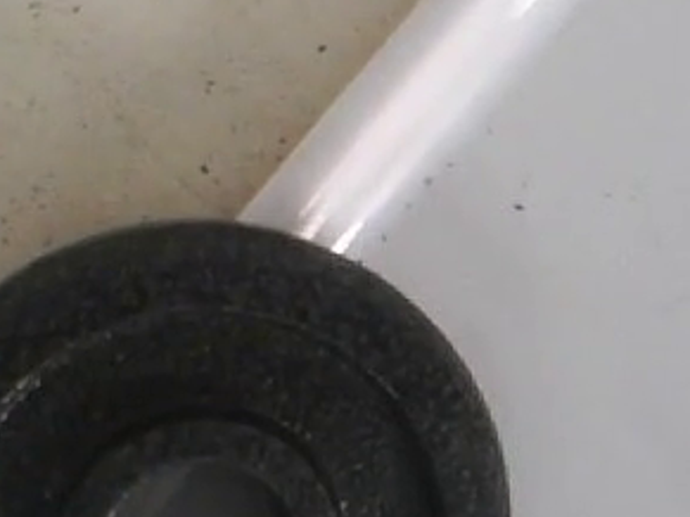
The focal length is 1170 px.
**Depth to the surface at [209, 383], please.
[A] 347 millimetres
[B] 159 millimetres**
[B]

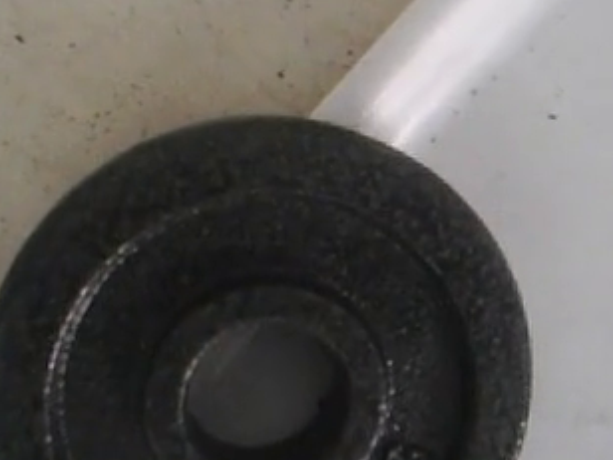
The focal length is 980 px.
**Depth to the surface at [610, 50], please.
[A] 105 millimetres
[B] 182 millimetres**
[B]

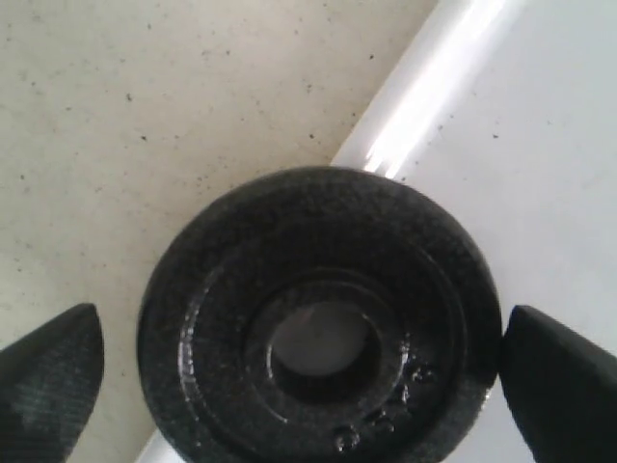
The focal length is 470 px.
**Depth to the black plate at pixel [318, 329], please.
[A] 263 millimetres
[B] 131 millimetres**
[B]

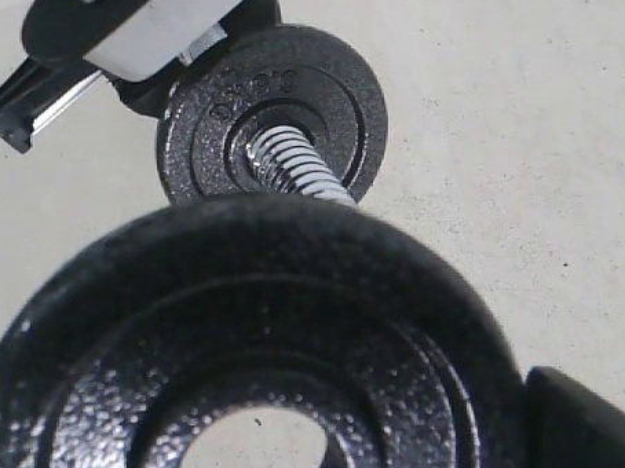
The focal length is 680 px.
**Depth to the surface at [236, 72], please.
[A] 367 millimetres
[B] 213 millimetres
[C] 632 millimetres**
[B]

